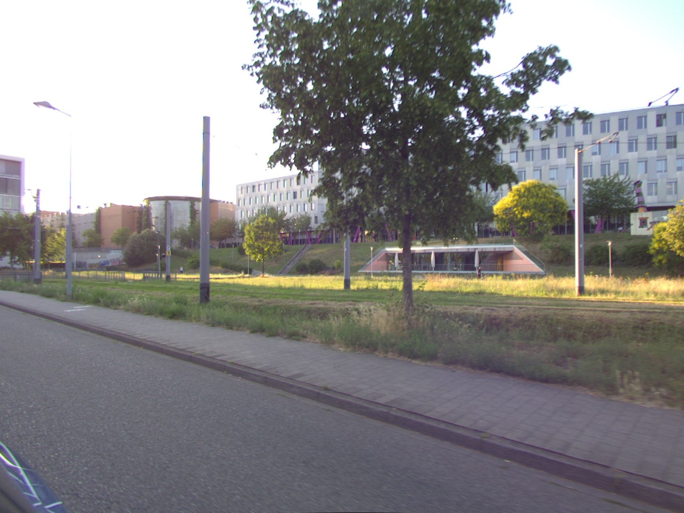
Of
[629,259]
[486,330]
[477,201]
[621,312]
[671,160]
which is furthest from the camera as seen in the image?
[671,160]

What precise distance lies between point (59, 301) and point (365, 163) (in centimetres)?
1611

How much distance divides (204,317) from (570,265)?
5379cm

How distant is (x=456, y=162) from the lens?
6.38 m

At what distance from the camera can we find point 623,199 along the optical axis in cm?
6109

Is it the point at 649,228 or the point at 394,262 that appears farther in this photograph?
the point at 394,262

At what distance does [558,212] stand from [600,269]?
42.4ft

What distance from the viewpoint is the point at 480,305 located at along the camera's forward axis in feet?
41.8

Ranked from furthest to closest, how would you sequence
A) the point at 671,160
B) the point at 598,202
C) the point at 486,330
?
the point at 671,160 > the point at 598,202 > the point at 486,330

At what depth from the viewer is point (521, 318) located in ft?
33.1

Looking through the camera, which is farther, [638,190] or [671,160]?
[671,160]

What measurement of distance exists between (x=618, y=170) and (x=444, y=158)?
80053mm

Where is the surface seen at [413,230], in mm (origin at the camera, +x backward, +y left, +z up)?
(-9885, -1683, 597)

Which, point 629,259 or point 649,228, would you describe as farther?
point 649,228

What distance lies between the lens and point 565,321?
31.8ft

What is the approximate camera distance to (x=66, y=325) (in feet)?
37.3

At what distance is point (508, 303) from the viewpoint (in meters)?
13.8

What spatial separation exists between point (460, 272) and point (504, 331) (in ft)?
170

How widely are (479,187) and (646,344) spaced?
4535 mm

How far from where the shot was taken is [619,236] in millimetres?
57022

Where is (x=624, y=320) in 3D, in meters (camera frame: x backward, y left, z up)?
(-9.48, -6.43, -1.42)

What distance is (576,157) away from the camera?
58.8 feet

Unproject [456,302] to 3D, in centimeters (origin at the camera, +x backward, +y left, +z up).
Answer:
(-1424, -388, -150)
